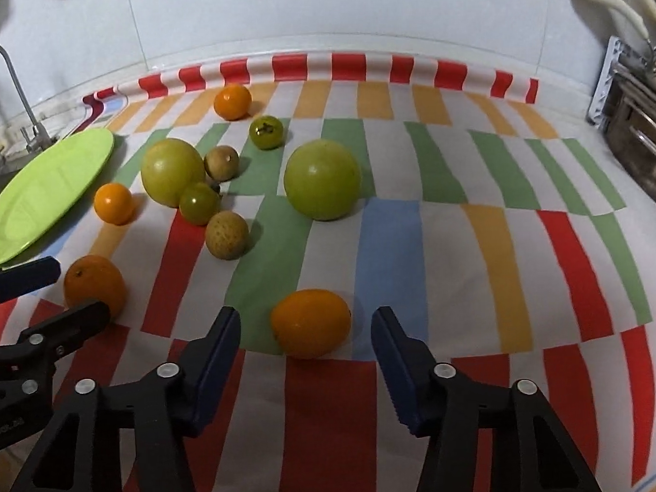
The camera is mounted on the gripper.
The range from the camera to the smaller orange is 0.120 metres.
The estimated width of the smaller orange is 0.035 metres.
